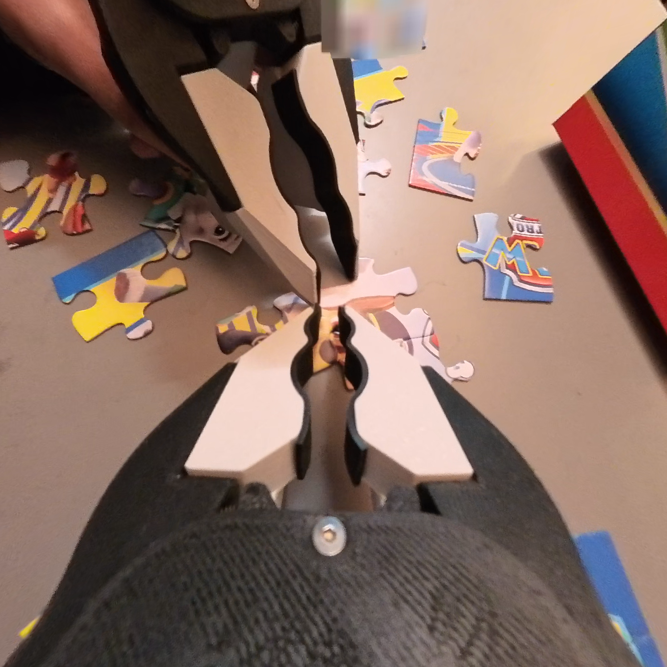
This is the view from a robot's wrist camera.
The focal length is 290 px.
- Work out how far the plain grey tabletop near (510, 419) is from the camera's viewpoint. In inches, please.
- I'd say 6.3 inches.
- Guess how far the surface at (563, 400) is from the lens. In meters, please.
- It's roughly 0.166 meters from the lens.
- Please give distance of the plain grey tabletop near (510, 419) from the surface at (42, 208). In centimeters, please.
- The distance is about 29.2 centimeters.
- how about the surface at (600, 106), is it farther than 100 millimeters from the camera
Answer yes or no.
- yes
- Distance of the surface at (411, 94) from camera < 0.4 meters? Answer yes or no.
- yes
